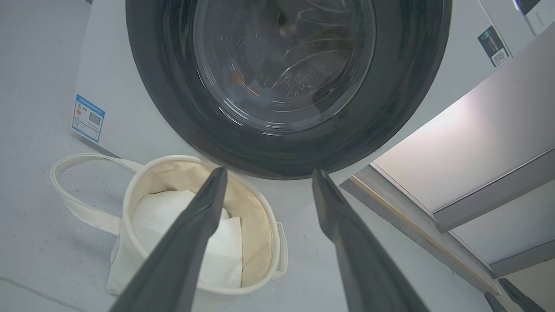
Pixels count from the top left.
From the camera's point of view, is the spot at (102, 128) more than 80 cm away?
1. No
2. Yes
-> 1.
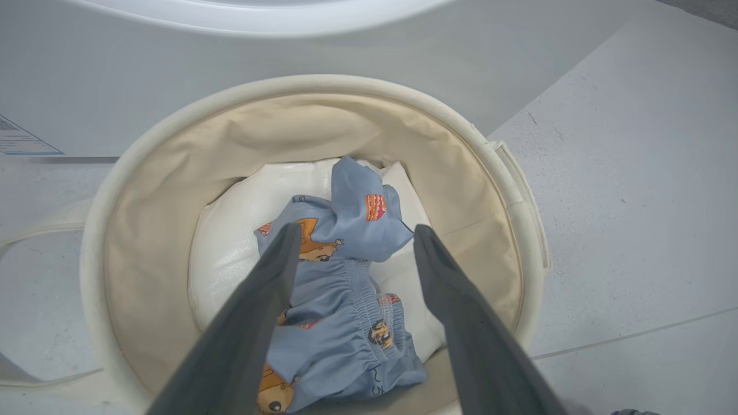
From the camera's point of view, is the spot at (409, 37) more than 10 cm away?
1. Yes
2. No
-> 1.
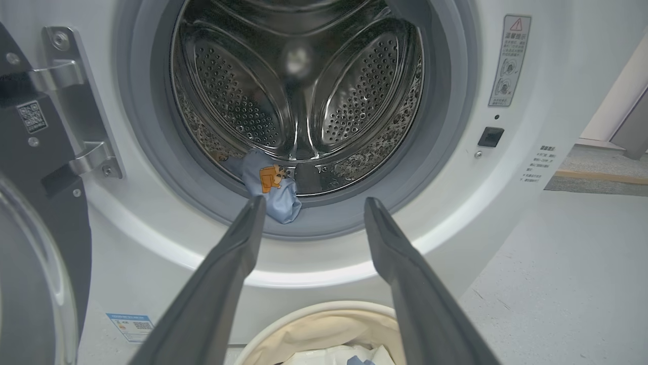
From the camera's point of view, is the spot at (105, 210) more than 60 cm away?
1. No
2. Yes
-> 1.
